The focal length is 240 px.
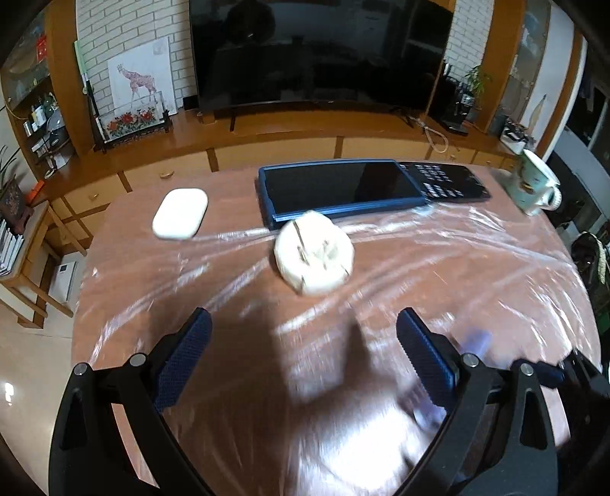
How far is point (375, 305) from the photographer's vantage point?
0.16 m

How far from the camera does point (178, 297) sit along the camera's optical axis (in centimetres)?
15.2

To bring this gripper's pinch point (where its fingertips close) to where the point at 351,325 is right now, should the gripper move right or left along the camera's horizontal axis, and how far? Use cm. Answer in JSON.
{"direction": "right", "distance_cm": 3.3}

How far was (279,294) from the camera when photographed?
16.0 cm

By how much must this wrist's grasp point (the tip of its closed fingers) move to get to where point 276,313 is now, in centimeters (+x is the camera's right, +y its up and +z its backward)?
(-1.7, -0.8, -2.2)

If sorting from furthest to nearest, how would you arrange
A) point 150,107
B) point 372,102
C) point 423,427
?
point 372,102
point 150,107
point 423,427

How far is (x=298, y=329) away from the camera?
14.7 centimetres

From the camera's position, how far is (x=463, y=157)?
1.22 metres

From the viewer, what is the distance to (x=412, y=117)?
1.14 meters

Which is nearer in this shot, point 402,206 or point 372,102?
point 402,206

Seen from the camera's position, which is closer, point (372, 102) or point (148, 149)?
point (148, 149)

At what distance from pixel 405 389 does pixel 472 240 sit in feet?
0.56

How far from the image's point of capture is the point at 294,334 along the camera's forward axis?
5.71 inches

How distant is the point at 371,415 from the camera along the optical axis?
11.5 cm

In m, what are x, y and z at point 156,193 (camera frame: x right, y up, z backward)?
(-0.158, 0.060, -0.213)

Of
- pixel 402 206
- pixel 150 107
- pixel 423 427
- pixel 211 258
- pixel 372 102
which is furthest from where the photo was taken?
pixel 372 102

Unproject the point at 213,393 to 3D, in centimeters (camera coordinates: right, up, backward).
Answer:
(-5.5, -9.0, -11.8)

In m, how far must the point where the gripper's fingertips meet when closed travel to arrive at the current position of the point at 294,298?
0.03

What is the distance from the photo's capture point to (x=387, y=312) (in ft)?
0.51

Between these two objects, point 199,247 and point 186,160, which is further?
point 186,160

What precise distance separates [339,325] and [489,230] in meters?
0.22

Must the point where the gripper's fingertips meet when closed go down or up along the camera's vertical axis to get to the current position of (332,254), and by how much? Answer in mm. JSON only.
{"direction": "up", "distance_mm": 31}

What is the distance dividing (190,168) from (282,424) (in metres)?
1.07

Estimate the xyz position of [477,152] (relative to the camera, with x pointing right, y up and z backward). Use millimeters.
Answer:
(1210, 670, -1192)

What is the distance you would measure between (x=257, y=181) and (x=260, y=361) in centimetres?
16.8

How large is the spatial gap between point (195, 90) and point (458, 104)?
1.59 m

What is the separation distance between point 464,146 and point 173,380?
167.2cm
